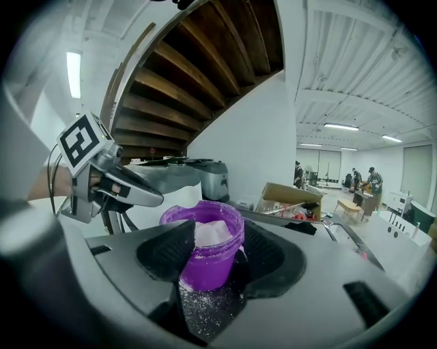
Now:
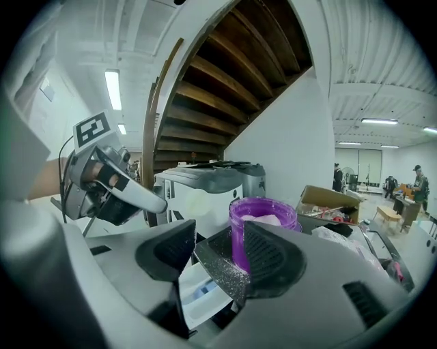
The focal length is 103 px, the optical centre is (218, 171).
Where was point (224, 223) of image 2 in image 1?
hidden
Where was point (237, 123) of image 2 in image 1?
[201, 119]
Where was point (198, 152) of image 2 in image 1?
[158, 147]
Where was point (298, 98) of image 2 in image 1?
[264, 98]
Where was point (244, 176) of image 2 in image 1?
[204, 174]
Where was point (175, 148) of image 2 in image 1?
[132, 143]
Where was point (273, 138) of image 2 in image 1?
[236, 136]
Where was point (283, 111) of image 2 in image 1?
[248, 110]
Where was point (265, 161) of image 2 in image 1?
[228, 158]
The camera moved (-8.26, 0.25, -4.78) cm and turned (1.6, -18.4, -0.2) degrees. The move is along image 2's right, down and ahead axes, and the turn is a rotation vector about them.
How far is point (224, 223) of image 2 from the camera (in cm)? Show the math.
Match in image 1: hidden, so can't triangulate
Depth: about 57.9 cm
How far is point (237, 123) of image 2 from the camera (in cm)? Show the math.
Match in image 1: (201, 119)
Lens distortion: small
With the camera's turn undone = (201, 119) rotated by (-1.6, 18.4, 0.2) degrees = (235, 123)
Shift in x = 235 - 237 = -2 px, too small to triangulate
Depth: about 164.6 cm
